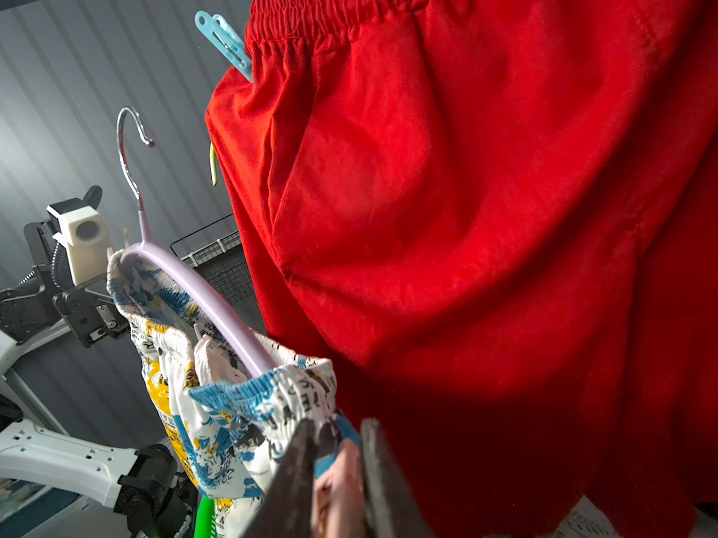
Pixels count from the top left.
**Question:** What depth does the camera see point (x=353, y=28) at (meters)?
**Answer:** Along the camera's viewing axis, point (x=353, y=28) is 0.199 m out.

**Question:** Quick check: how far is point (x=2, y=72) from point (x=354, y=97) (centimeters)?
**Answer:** The actual distance between point (x=2, y=72) and point (x=354, y=97) is close to 80.4 cm.

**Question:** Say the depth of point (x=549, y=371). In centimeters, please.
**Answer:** Seen from the camera, point (x=549, y=371) lies at a depth of 23.5 cm.

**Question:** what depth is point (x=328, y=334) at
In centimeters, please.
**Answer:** From the lens, point (x=328, y=334) is about 27.0 cm away.

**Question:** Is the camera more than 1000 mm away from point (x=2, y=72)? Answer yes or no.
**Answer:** no

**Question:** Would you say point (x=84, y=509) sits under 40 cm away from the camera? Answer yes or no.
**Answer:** no

